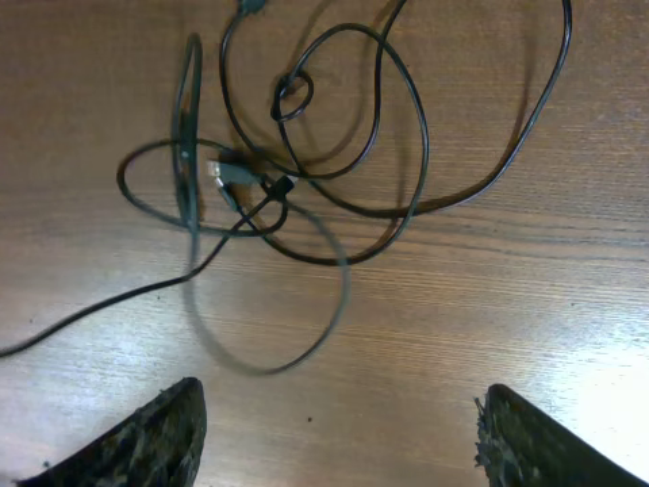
Could you estimate how far the spot at pixel (364, 246) is from the camera? A rough figure will do. Tell me briefly.
It's 0.31 m away.
Is the spot at pixel (521, 428) farther from the camera than the spot at pixel (60, 23)?
No
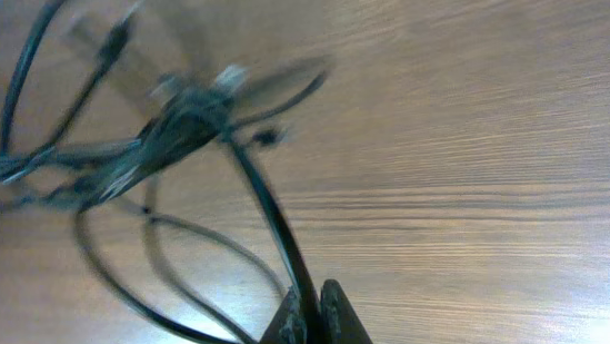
Could you estimate how far the spot at pixel (141, 218) is from the camera? A rough figure will do. Tell me briefly.
It's 0.47 m away.
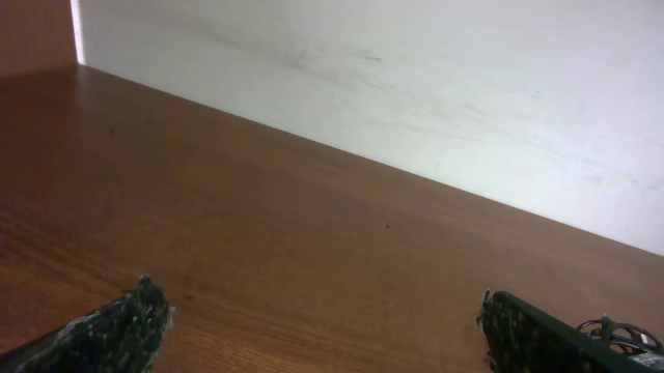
Could you estimate how far the spot at pixel (528, 156) is from the camera? A rough figure will do. Tell me briefly.
It's 0.59 m away.
